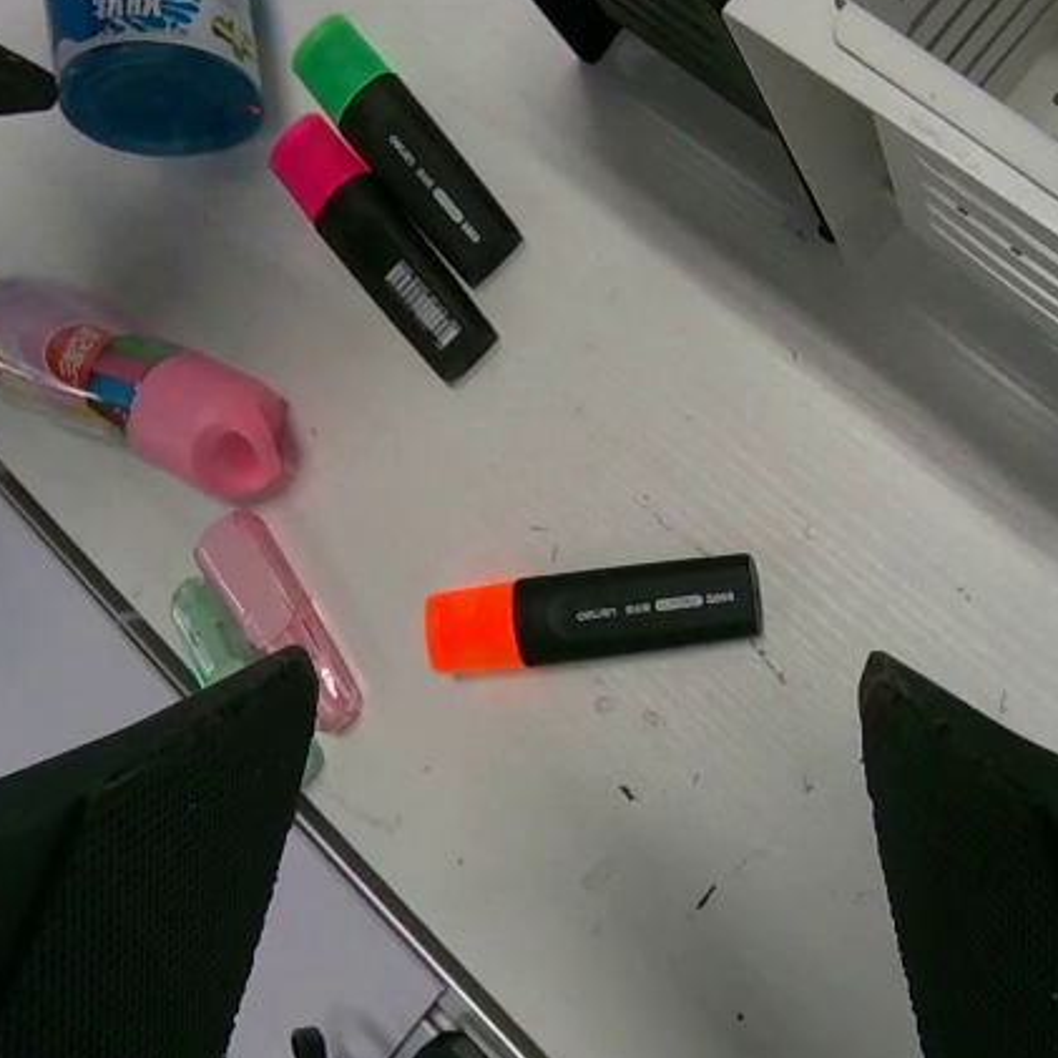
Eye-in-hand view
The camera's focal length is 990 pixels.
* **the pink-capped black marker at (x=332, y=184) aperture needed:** 2.6 centimeters.
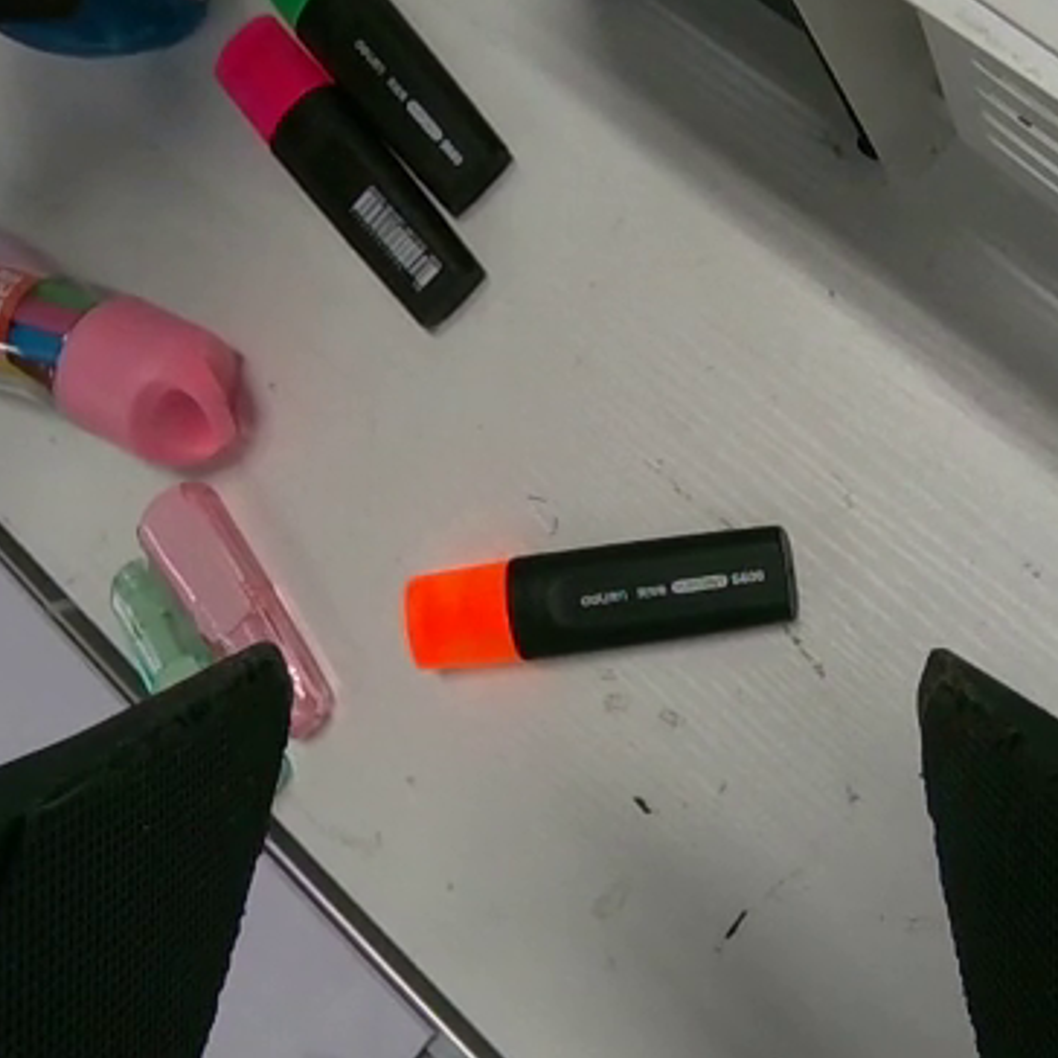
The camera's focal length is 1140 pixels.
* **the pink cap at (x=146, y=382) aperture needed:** 5.0 centimeters.
